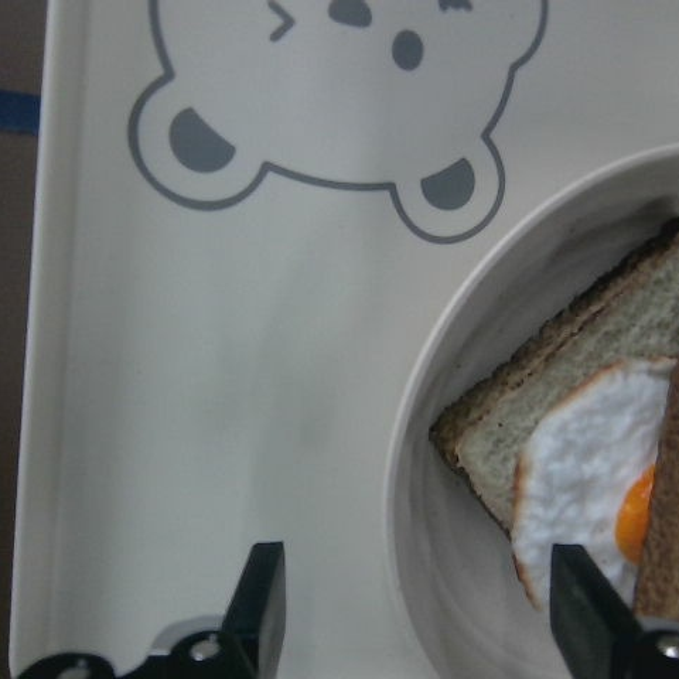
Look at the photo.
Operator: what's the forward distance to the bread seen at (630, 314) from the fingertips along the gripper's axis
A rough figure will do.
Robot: about 5 centimetres
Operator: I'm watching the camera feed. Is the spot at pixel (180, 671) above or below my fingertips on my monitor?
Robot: below
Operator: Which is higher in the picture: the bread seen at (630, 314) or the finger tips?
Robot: the bread seen at (630, 314)
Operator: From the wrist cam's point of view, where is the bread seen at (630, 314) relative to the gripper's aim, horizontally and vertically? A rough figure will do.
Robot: right by 7 centimetres, up by 6 centimetres
